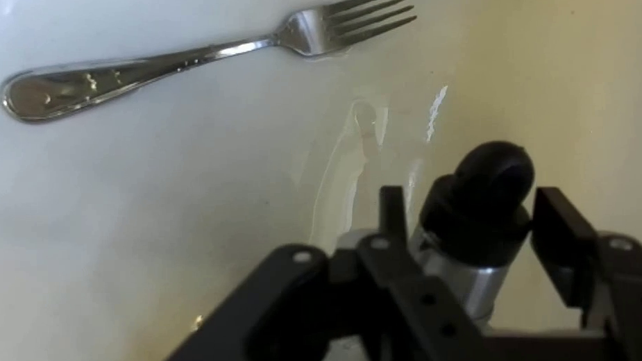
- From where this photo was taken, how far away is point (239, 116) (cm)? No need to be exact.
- Roughly 28 cm
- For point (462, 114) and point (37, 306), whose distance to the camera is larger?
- Point (462, 114)
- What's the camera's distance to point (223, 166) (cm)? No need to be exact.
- Roughly 28 cm
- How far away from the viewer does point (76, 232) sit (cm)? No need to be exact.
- Roughly 26 cm
